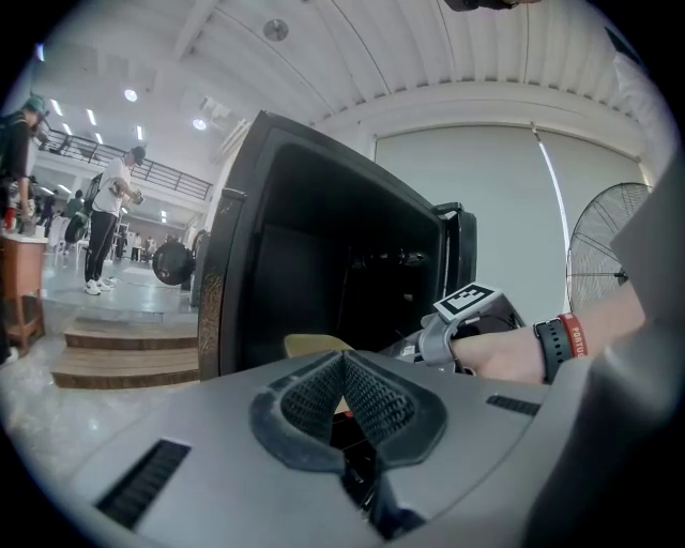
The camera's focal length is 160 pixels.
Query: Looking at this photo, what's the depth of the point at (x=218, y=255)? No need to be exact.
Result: 12 centimeters
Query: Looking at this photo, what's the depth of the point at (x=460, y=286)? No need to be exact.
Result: 27 centimeters
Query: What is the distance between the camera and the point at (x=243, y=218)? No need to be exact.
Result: 13 centimeters
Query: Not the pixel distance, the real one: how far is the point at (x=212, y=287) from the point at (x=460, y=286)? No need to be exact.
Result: 37 centimeters
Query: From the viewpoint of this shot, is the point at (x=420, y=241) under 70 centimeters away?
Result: yes
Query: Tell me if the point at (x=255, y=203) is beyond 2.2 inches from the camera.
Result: yes
